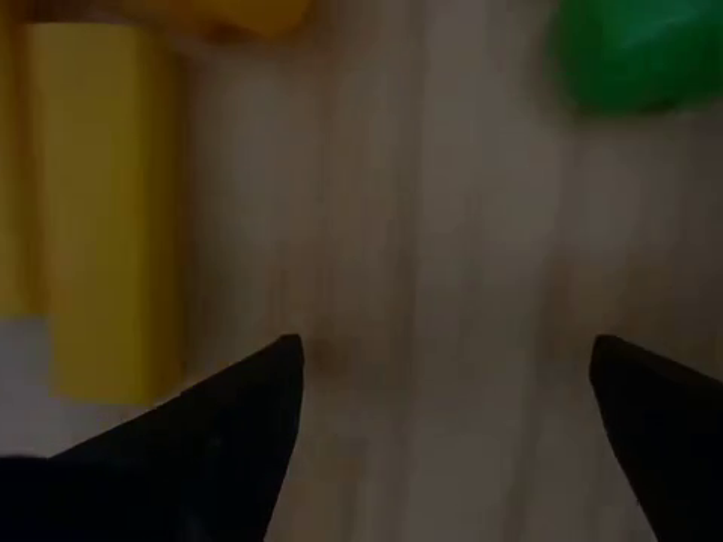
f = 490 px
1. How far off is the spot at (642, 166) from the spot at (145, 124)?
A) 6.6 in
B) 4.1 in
B)
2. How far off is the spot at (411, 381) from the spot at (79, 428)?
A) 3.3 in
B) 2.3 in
A)
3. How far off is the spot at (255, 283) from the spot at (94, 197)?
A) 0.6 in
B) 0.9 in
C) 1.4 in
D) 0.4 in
C)
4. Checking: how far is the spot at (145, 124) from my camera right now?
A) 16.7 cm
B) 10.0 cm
B)
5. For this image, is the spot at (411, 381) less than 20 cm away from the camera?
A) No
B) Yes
B)
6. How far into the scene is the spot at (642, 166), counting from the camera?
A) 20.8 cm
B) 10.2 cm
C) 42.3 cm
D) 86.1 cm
B)
